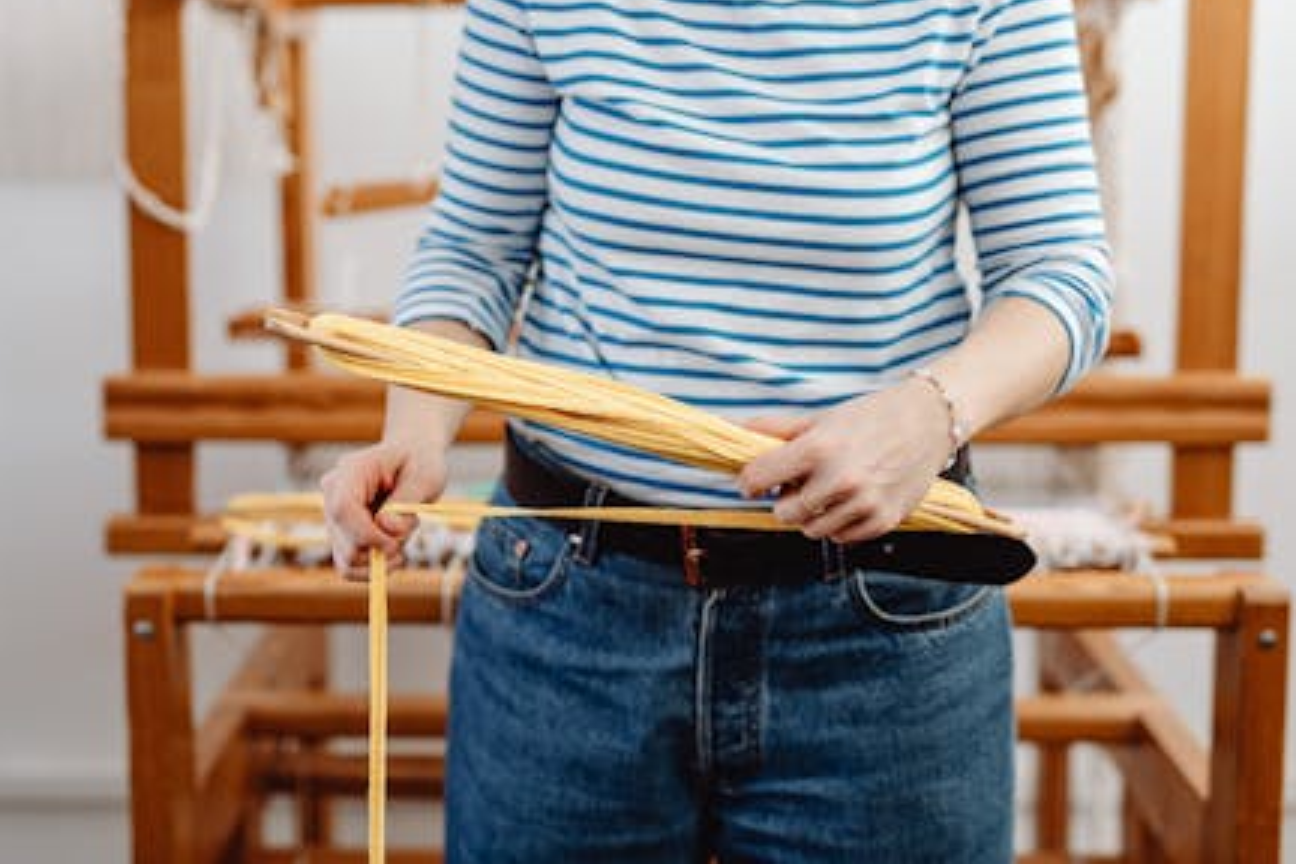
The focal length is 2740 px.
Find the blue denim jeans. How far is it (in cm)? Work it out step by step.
Pixel: (724, 712)
Edges: (454, 694), (1012, 736)
Span in the image = sqrt((1012 - 454)**2 + (736 - 694)**2) = 560 px
True span ~ 36.2 cm
Distance = focal length * true span / span in the image = 2740 * 36.2 / 560 = 177.1 cm
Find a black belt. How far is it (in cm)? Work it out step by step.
Pixel: (763, 547)
Edges: (505, 487), (1027, 571)
Span in the image = sqrt((1027 - 505)**2 + (571 - 487)**2) = 529 px
True span ~ 33.3 cm
Distance = focal length * true span / span in the image = 2740 * 33.3 / 529 = 172.5 cm
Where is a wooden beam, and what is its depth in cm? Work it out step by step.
Pixel: (214, 541)
Edges: (106, 532), (1258, 541)
Span in the image = sqrt((1258 - 106)**2 + (541 - 532)**2) = 1152 px
True span ~ 108.7 cm
Distance = focal length * true span / span in the image = 2740 * 108.7 / 1152 = 258.5 cm
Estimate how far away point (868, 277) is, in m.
1.72
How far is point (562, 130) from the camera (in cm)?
179.0
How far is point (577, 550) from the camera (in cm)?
177.4
